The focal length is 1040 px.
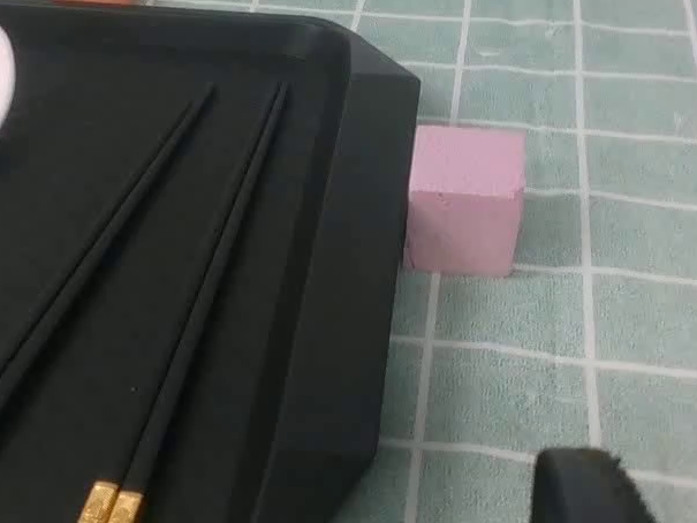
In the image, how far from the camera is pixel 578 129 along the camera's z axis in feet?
1.43

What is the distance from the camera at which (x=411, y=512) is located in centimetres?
29.1

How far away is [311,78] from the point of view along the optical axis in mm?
443

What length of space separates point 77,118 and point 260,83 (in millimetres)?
78

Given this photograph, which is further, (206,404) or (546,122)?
(546,122)

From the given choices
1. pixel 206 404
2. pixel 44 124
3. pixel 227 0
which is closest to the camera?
pixel 206 404

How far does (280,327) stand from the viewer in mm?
333

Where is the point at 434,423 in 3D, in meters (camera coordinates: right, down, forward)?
(0.026, 0.049, 0.316)

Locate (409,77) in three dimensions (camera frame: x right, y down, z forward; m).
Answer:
(0.022, -0.068, 0.388)

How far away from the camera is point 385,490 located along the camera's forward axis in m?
0.30

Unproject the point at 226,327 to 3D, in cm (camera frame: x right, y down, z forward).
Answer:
(-3.9, 2.1, 33.5)

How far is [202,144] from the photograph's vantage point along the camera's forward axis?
0.41 m

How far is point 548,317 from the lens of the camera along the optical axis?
0.35m

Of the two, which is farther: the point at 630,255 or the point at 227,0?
the point at 227,0

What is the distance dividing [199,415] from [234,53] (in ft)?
0.67

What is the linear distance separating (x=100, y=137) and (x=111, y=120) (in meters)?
0.01

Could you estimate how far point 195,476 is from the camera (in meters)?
0.29

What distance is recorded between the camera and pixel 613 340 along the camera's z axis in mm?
344

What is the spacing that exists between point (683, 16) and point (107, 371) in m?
0.33

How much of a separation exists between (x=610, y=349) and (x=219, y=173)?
0.514 feet

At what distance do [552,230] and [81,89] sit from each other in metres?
0.21

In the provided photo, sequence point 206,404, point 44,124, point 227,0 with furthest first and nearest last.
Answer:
1. point 227,0
2. point 44,124
3. point 206,404
